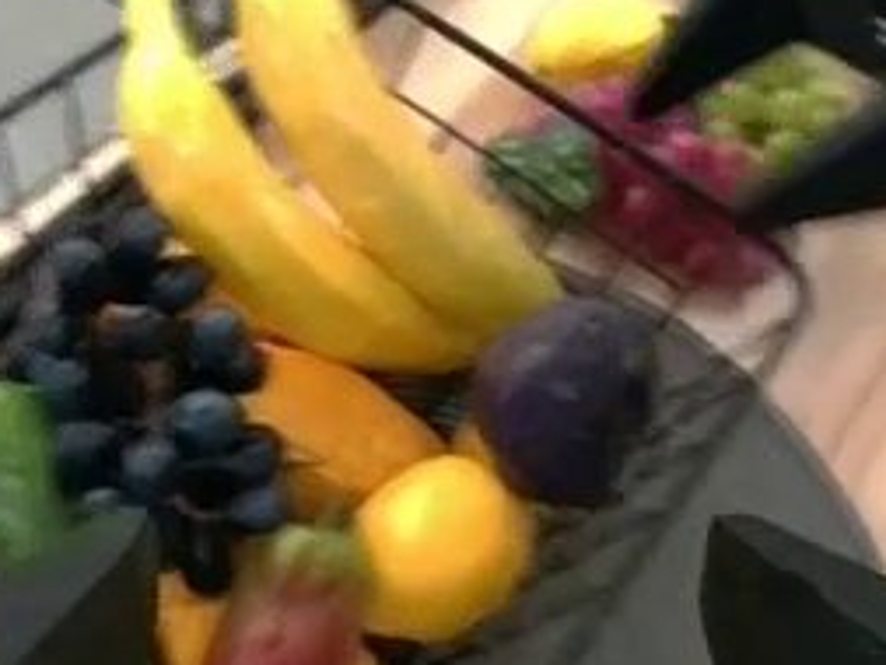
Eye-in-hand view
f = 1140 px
Suppose the camera were aimed squarely at the eggplant near [565, 372]. Which way, left or right, should it pan to center the cucumber near [5, 435]?
A. left B. right
Answer: A
For someone opposite the camera, to bring the cucumber near [5, 435] closer to the eggplant near [565, 372], should I say move it to your right or left?
A. left B. right
Answer: A
